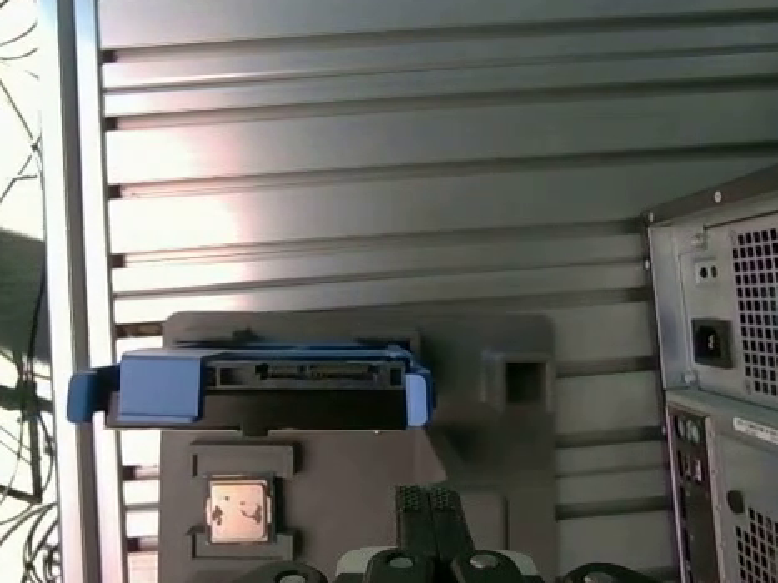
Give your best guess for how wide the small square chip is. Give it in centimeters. About 3.4 cm
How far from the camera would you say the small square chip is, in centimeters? About 34.9 cm
